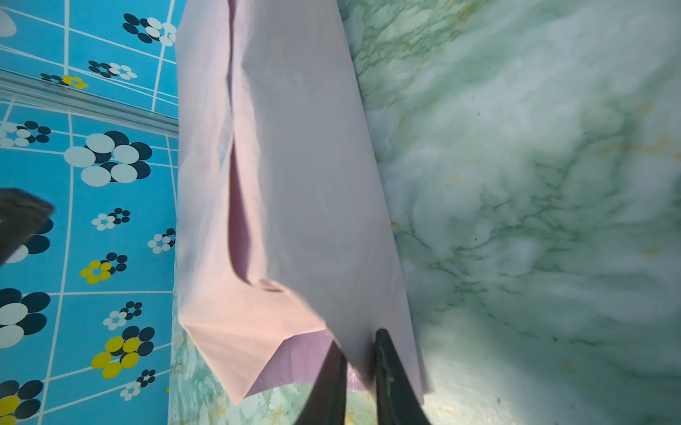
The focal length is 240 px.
Say which is more distant from the camera: point column 78, row 270 or point column 496, row 388. Point column 78, row 270
Judging from the image, how far is point column 78, row 270 from point column 88, row 123? 32.2 cm
What is the depth value of point column 526, row 80? 9.5 cm
